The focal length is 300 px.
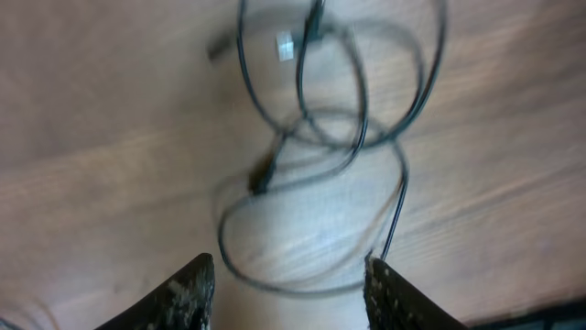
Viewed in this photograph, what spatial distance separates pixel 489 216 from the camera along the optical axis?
1.114 feet

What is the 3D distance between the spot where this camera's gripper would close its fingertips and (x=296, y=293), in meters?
0.300

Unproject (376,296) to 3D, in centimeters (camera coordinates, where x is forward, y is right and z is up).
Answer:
(8.2, 2.3, -3.6)

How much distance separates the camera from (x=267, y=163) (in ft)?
0.999

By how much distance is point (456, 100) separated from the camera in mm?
289

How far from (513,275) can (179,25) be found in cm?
47.3

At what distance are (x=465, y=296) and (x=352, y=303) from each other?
0.148m

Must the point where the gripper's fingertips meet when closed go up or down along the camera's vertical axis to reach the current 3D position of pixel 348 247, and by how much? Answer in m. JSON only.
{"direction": "down", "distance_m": 0.061}

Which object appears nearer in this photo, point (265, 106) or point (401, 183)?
point (265, 106)

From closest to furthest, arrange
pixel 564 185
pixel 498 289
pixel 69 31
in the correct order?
pixel 69 31 → pixel 564 185 → pixel 498 289

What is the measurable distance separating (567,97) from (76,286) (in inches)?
22.55

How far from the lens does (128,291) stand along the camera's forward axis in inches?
13.99

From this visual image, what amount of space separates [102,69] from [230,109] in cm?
11.8

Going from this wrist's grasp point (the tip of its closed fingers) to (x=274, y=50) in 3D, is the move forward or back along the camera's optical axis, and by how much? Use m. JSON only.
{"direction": "forward", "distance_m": 0.171}

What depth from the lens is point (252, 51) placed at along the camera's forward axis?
0.266 m

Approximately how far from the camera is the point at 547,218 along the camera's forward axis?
344 mm

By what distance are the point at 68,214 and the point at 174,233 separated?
0.112 m

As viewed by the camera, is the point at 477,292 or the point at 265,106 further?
the point at 477,292

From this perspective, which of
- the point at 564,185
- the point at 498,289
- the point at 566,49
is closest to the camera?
the point at 566,49

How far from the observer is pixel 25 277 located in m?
0.341

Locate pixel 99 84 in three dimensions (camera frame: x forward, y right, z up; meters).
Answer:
(0.270, -0.179, 0.074)

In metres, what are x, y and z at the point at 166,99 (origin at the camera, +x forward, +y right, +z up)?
(0.277, -0.120, 0.062)

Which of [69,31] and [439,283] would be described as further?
[439,283]

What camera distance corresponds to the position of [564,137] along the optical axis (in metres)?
0.308

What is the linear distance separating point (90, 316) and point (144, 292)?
0.081 m

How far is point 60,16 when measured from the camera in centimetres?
24.9

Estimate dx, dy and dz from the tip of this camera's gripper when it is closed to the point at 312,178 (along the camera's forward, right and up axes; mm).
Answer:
(217, 20, 21)
